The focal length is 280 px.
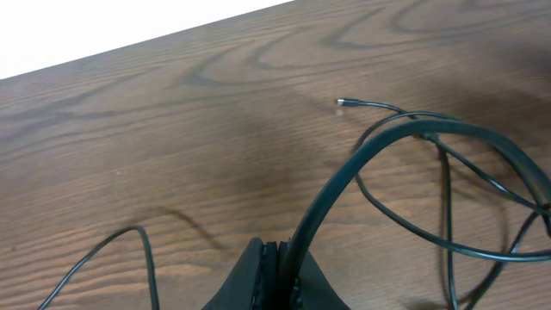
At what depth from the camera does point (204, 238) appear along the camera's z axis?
28.8 centimetres

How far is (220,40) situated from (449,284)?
0.402m

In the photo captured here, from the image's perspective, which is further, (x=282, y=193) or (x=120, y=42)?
(x=120, y=42)

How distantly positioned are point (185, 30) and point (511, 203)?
46.5cm

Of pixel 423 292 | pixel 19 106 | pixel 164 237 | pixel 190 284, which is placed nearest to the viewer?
pixel 423 292

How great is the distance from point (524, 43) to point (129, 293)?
0.537 metres

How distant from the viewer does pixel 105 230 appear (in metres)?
0.303

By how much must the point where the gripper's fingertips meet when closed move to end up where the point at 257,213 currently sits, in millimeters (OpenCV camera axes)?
(-19, 27, 198)

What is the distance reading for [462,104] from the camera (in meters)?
0.320

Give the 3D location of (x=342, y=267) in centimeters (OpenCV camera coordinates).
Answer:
(6.1, 10.5, 26.2)

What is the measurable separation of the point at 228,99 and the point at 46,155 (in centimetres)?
24.4

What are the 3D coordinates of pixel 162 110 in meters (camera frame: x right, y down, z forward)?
(-0.150, -0.059, 0.364)

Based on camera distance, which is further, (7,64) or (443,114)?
(7,64)

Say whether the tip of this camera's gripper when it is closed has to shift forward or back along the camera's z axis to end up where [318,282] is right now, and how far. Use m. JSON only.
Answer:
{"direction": "back", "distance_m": 0.029}

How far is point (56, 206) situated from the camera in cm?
32.2

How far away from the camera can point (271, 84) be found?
36.2 centimetres

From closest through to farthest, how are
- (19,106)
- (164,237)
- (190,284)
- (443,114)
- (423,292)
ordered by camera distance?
(423,292)
(190,284)
(164,237)
(443,114)
(19,106)

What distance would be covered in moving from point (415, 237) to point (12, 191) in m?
0.462

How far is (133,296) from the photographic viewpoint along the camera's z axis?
271mm

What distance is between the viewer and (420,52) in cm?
35.8

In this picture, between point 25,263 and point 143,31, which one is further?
point 143,31

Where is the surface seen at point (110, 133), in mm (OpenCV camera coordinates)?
(-215, -29, 358)

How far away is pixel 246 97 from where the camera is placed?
35.7cm

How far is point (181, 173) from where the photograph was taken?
0.322 metres

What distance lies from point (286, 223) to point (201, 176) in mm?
111

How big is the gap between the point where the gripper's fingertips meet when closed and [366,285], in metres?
0.197

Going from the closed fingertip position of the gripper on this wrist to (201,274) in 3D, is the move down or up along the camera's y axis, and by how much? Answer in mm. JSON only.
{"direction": "down", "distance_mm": 83}
